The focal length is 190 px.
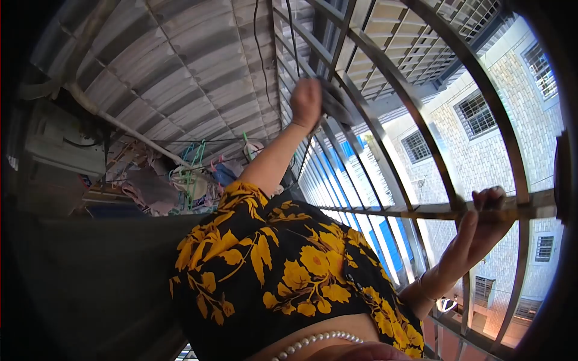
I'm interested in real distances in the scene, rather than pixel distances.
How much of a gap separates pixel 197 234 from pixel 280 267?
0.09 meters

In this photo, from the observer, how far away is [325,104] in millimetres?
387

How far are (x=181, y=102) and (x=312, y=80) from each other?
0.60m

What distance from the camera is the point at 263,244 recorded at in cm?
18.9

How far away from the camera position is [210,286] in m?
0.13

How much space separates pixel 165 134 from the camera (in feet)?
2.50

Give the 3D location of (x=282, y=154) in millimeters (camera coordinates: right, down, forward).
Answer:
(-11, -48, 391)

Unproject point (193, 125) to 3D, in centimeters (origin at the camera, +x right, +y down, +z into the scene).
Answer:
(-48.3, -26.9, 84.2)

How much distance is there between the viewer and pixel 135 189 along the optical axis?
1034mm

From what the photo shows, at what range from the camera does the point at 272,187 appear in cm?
39.8

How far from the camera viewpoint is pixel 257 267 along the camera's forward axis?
6.51 inches

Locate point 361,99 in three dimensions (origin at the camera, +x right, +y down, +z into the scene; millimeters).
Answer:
(142, -151, 314)

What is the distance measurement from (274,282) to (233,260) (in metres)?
0.04

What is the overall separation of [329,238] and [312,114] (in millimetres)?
256

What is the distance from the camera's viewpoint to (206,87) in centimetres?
63.0

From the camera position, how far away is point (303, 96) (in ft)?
1.19
